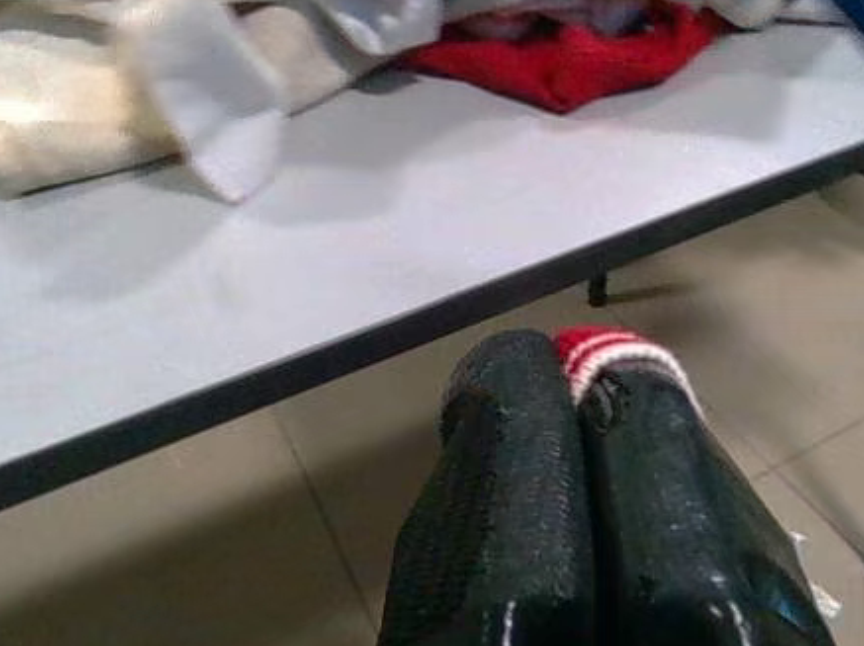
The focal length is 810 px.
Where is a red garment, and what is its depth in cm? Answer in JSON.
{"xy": [560, 68], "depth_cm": 34.5}
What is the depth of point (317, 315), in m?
0.244
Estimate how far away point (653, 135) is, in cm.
33.2
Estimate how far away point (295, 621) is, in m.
0.880
